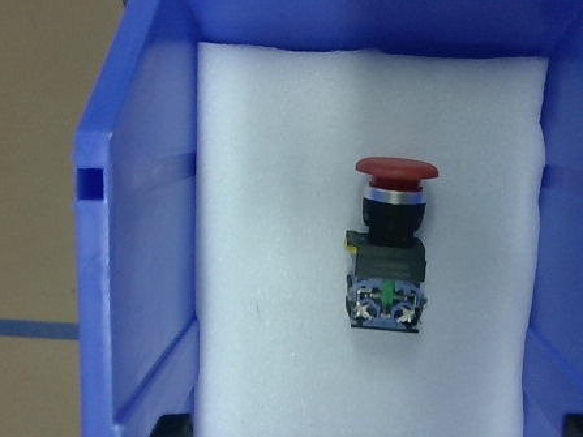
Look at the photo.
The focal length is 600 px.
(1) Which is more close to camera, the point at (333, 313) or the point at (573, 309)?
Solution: the point at (573, 309)
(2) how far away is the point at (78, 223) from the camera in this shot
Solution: 0.200 metres
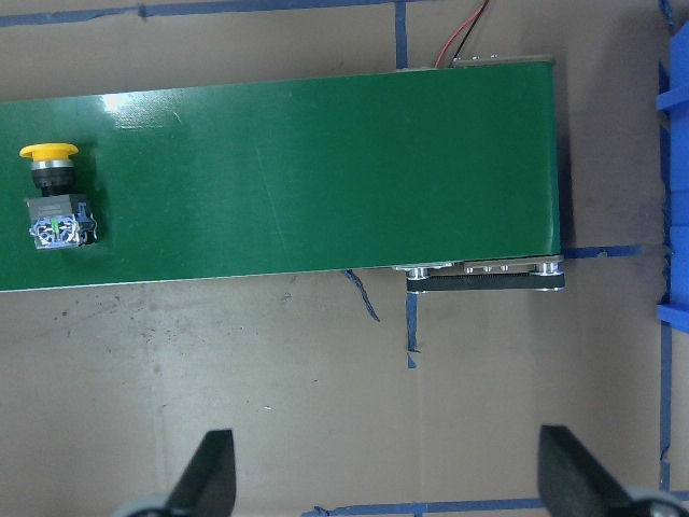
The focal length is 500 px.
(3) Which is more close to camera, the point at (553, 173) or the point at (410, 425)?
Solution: the point at (553, 173)
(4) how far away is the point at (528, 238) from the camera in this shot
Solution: 0.394 metres
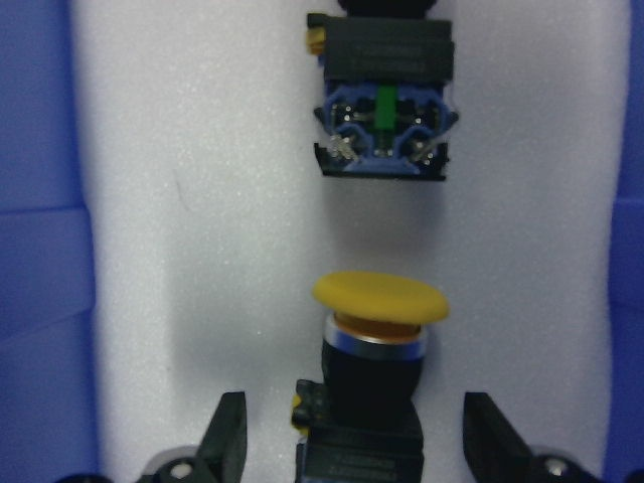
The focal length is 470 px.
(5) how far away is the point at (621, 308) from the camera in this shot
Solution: 0.146 metres
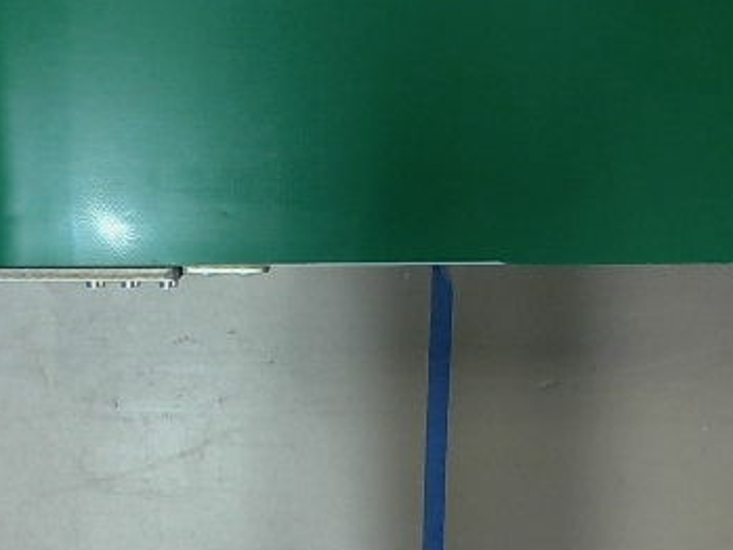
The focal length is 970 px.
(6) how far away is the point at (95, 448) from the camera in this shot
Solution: 0.455 metres
